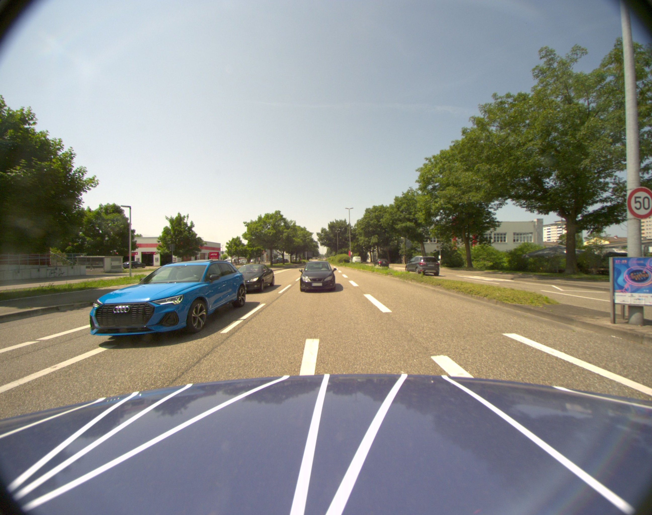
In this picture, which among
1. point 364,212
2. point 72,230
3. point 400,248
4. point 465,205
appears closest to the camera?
point 72,230

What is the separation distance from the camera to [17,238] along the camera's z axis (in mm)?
9276

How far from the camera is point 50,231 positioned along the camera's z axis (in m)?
10.0

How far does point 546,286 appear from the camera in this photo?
44.7 ft

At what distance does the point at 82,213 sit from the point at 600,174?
30367mm

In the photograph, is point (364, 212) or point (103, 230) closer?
point (103, 230)

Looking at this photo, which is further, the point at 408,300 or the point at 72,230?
the point at 72,230

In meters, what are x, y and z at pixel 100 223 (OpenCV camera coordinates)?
(-28.54, -4.57, 28.79)

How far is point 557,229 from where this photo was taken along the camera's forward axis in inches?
702

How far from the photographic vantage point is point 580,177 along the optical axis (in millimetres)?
14767

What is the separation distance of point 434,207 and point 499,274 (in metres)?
9.06

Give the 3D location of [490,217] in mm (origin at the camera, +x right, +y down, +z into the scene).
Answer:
(17586, -4580, 24664)

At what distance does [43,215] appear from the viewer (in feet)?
33.2

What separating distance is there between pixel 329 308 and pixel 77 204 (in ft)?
44.3

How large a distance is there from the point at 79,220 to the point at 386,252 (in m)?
66.1

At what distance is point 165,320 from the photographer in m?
4.27

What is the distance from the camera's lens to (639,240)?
22.5 m

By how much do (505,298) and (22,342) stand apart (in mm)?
12443

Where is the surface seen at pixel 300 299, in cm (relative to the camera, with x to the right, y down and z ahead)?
(-113, 164, 953)

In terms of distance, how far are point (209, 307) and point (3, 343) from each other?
15.1 feet

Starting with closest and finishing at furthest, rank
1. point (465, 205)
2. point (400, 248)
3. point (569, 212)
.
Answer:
point (569, 212) → point (465, 205) → point (400, 248)

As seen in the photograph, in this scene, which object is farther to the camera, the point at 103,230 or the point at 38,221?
the point at 103,230

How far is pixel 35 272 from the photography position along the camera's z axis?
17.6m
